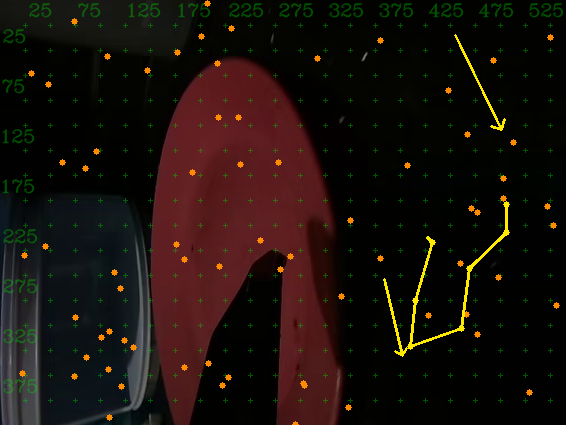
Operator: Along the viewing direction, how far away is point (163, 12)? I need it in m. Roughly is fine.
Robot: 0.25 meters.
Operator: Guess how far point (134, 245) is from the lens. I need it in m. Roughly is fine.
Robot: 0.35 meters.
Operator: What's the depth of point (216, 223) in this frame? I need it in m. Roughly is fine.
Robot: 0.22 meters.
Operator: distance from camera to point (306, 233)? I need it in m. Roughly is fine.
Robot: 0.12 meters.
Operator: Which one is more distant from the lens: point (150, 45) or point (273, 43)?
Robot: Point (150, 45).
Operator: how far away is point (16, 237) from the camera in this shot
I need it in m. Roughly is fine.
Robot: 0.30 meters.
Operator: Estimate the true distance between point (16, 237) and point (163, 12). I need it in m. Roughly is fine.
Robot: 0.22 meters.
